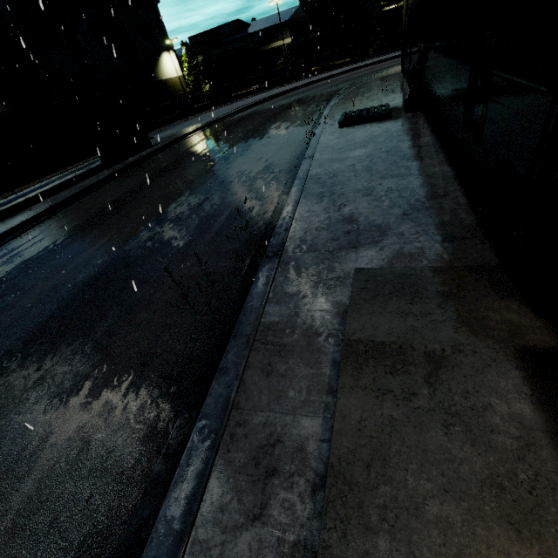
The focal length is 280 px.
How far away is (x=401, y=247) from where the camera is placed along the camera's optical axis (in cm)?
429

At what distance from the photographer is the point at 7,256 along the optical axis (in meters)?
9.15

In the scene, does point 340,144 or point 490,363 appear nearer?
point 490,363

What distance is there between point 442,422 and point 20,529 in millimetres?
3976

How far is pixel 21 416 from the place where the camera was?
3.76 metres

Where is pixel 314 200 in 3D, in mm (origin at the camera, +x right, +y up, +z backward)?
(809, 1807, -6391)

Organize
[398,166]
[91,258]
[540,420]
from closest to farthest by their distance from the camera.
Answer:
[540,420], [398,166], [91,258]

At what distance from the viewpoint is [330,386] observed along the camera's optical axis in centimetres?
279

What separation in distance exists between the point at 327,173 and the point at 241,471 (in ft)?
23.2

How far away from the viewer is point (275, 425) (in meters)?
2.62

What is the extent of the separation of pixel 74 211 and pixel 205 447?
12937 millimetres

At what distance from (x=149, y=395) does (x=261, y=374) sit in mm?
1583

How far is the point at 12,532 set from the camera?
2.67 m

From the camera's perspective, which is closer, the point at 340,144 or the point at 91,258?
the point at 91,258

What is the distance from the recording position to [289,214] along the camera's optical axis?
6.03m

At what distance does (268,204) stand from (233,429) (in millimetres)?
5944

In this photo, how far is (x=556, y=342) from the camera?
2402mm

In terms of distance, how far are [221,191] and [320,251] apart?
5.87 meters

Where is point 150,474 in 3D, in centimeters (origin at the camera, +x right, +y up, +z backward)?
(-128, -196, -279)

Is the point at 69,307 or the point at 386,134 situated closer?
the point at 69,307

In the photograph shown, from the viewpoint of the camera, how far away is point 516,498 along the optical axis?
171 cm

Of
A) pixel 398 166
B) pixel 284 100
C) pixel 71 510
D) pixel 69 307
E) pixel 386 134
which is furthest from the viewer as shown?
pixel 284 100

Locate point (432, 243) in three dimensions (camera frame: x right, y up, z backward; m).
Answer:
(2.30, 0.53, -4.18)
